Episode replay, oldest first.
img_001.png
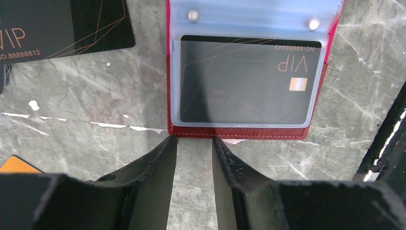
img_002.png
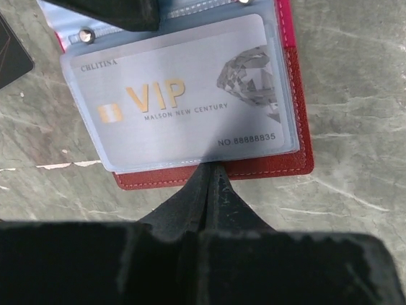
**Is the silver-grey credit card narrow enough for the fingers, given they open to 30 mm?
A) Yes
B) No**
B

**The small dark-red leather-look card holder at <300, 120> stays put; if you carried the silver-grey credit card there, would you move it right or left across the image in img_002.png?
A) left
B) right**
B

